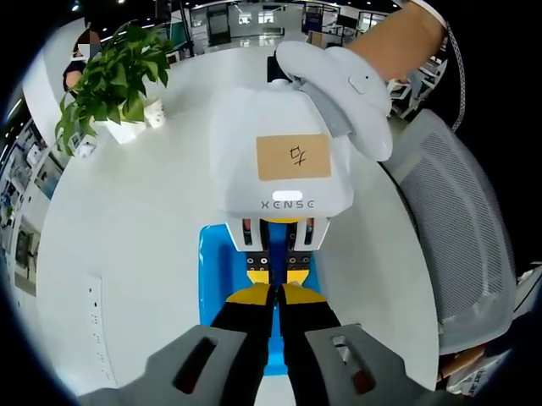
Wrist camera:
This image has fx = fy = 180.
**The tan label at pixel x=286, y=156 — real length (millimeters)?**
24 mm

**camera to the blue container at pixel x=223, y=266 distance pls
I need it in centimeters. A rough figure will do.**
21 cm

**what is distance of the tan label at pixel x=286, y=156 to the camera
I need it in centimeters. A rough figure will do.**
6 cm

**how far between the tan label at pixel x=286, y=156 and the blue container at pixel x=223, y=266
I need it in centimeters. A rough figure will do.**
20 cm

